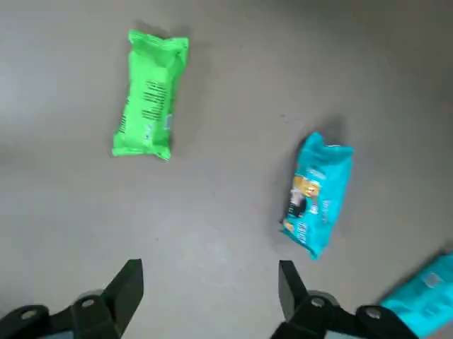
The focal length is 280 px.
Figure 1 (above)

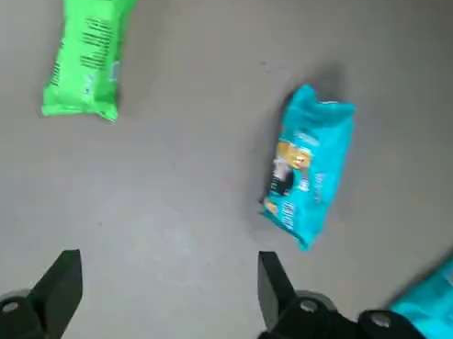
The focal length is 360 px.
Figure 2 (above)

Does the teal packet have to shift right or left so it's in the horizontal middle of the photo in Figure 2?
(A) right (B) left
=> (B)
